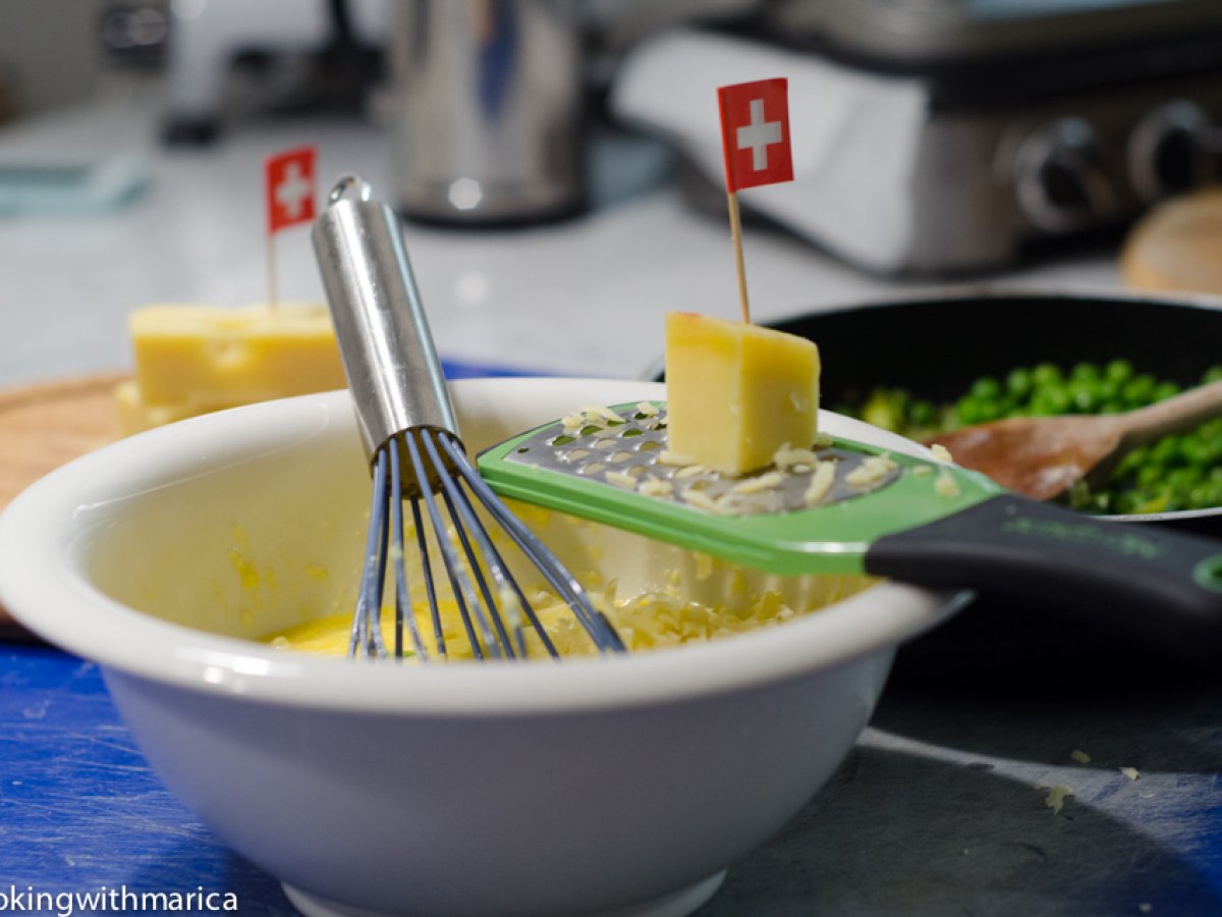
1. Give the 3D distance separating the swiss flag toothpick at pixel (x=754, y=151) and the yellow cheese wedge at pixel (x=222, y=360). Answer in a sentence.
The Euclidean distance from the swiss flag toothpick at pixel (x=754, y=151) to the yellow cheese wedge at pixel (x=222, y=360) measures 0.268m.
2. Pick the nearer of the swiss flag toothpick at pixel (x=754, y=151) and the yellow cheese wedge at pixel (x=222, y=360). Answer in a sentence.
Comparing how far the swiss flag toothpick at pixel (x=754, y=151) and the yellow cheese wedge at pixel (x=222, y=360) are from the camera, the nearer is the swiss flag toothpick.
